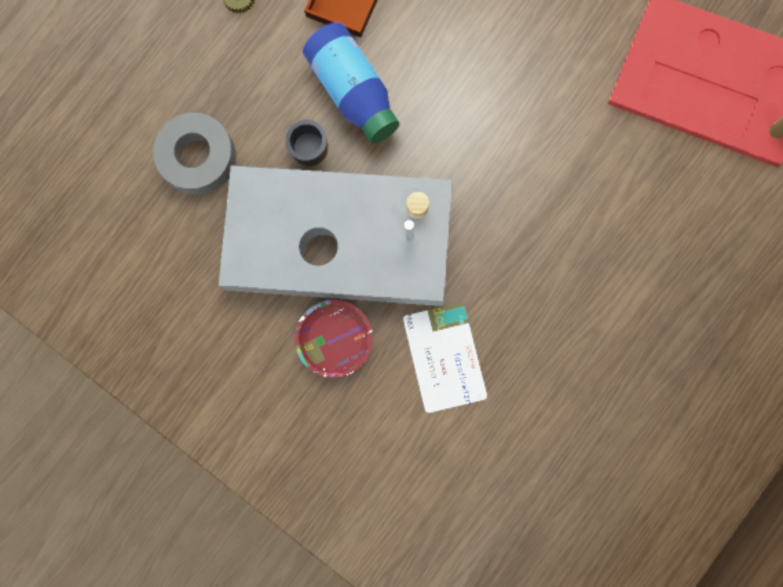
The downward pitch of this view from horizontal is 81 deg.
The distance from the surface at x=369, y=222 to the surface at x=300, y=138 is 11 cm.
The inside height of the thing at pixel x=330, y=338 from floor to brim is 1 cm.
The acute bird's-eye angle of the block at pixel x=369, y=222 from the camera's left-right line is 5 deg.
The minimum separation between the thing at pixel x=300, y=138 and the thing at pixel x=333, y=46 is 2 cm.
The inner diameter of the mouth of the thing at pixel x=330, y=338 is 6 cm.
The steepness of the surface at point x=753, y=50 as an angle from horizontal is 0 deg.
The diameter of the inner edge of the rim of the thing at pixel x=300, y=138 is 3 cm.
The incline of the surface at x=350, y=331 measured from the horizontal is 0 deg.
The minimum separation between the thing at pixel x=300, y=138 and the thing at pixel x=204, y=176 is 5 cm.
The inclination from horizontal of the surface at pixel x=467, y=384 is 0 deg.
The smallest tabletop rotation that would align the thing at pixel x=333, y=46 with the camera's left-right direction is 57 deg.
